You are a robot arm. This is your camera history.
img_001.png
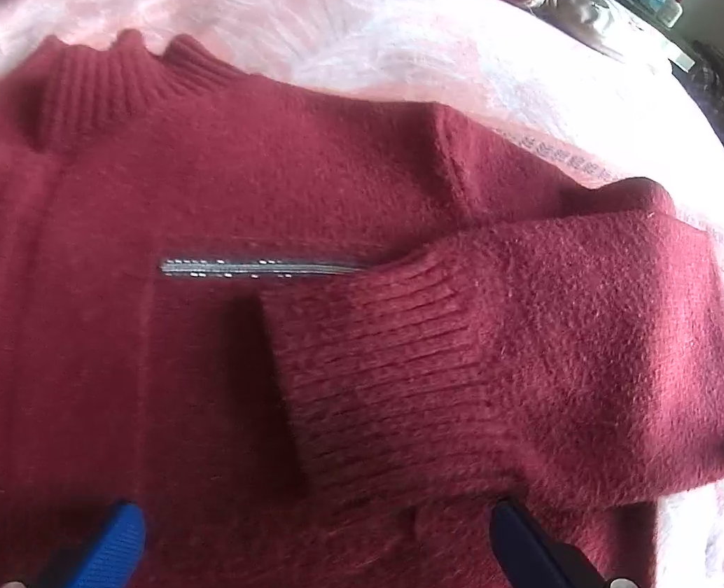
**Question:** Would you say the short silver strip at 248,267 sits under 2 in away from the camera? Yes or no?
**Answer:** No.

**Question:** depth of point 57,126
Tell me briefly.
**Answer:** Somewhere near 5.8 in.

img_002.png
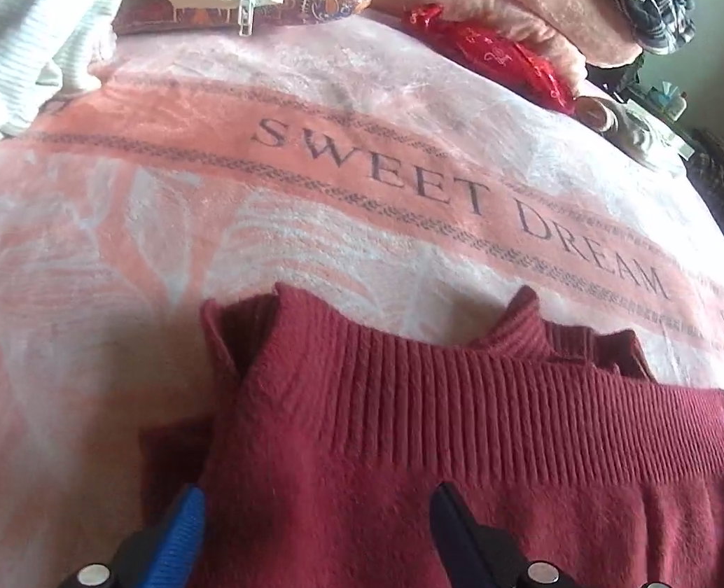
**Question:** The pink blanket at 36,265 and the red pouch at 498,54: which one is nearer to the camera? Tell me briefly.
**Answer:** The closer one is the pink blanket.

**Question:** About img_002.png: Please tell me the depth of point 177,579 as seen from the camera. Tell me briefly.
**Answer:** It's roughly 3.0 in from the lens.

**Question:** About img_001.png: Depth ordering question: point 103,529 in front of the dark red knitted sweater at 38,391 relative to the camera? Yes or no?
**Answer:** Yes.

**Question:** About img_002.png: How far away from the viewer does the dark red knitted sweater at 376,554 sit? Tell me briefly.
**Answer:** Its depth is about 5.1 in.

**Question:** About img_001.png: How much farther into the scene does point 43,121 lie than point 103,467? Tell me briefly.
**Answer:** By about 1.8 in.

